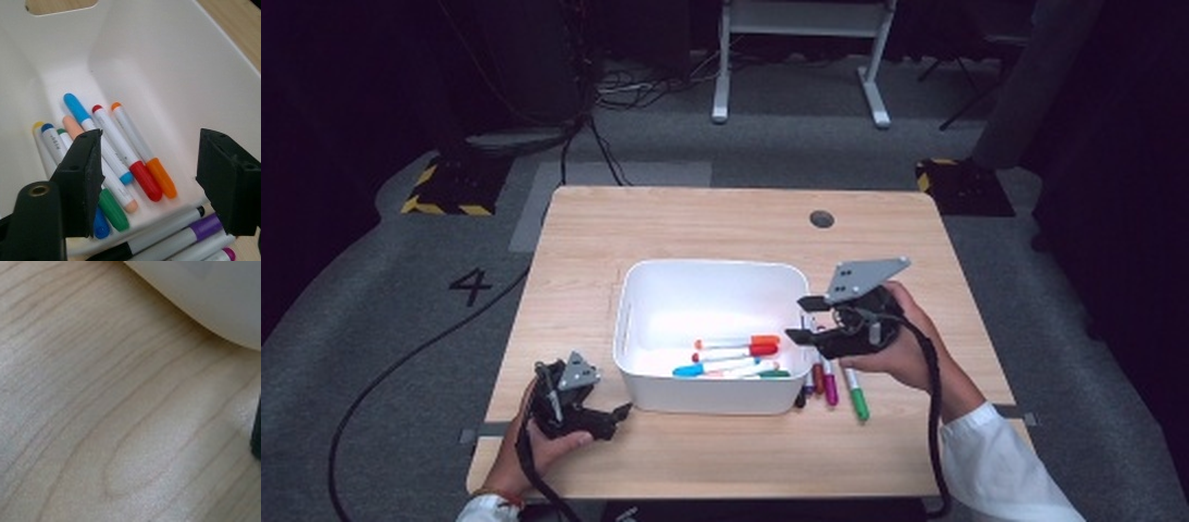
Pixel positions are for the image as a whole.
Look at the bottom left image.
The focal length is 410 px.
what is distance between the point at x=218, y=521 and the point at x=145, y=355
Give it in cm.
5.0
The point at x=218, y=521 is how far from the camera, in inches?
4.4
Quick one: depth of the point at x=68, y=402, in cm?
11.4
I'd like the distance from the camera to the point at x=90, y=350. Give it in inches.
4.8
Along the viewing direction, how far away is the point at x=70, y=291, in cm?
12.7
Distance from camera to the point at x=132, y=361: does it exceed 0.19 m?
No.
